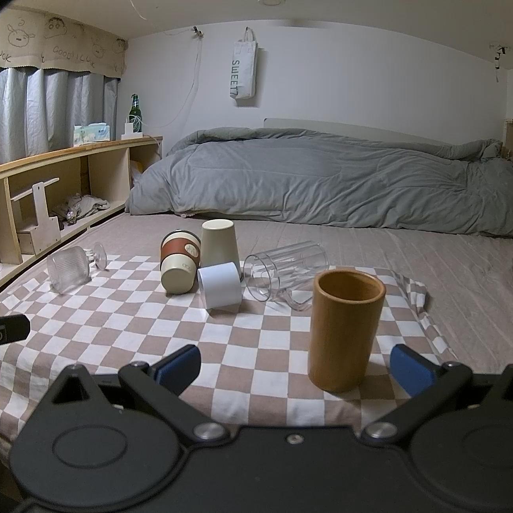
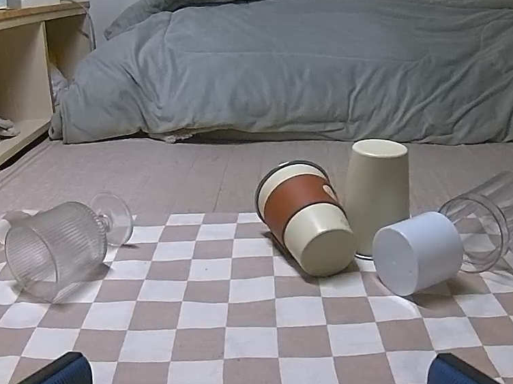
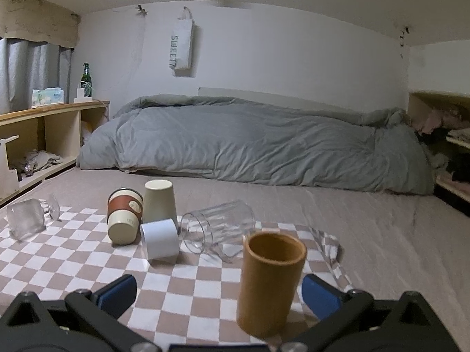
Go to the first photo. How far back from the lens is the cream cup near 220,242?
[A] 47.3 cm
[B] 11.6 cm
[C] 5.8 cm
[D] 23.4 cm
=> A
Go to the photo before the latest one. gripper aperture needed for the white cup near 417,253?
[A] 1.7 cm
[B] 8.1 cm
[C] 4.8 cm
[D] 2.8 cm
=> B
